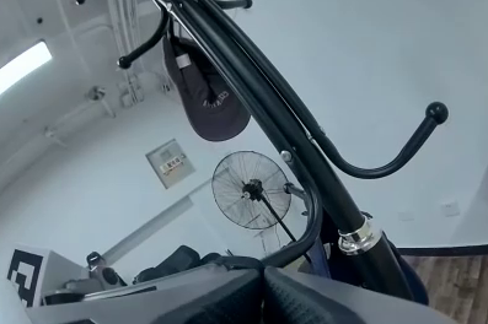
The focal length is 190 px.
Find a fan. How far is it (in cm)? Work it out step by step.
Pixel: (248, 184)
Edge pixels: (213, 179), (291, 201)
Size in pixels = √((291 − 213)² + (201 − 179)²) = 81 px
Actual size ≈ 82.5 cm
Depth = focal length × actual size / size in pixels = 190 × 82.5 / 81 = 193.5 cm
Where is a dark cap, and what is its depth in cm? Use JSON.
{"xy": [218, 115], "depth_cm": 40.2}
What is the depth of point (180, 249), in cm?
104.0
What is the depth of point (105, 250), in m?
1.911
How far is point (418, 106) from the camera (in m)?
0.731
